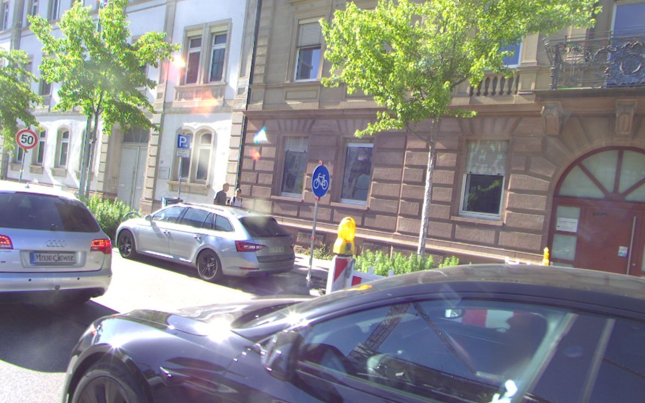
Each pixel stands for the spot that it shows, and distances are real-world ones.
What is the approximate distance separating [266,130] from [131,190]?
8312 mm

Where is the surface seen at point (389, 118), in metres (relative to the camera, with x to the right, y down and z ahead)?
(1.16, -1.38, 7.93)

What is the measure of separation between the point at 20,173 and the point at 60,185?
4471 millimetres

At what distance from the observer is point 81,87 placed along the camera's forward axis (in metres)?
13.9

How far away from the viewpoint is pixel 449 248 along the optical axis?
11.5 metres

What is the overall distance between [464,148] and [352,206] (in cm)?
347

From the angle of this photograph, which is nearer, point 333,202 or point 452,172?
point 452,172

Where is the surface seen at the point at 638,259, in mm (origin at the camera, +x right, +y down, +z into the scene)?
(6931, 1234, 10102)

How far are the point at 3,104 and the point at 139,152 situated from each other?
5387mm

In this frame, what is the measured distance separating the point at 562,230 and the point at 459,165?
2.81 meters

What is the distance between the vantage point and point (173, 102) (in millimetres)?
18139

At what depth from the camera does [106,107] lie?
1401 cm

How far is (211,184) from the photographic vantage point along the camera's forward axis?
54.6ft

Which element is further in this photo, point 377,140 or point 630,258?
point 377,140

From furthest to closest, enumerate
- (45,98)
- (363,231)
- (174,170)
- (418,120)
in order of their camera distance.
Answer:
1. (45,98)
2. (174,170)
3. (363,231)
4. (418,120)

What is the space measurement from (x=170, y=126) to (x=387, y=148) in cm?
969

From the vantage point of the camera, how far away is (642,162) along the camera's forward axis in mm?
10227

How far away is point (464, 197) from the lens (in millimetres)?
11731

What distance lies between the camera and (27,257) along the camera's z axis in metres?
4.50

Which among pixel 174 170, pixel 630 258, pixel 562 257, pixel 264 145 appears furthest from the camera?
pixel 174 170

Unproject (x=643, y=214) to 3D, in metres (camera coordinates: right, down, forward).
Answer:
(7.03, 0.28, 10.11)

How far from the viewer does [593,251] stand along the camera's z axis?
10551 millimetres
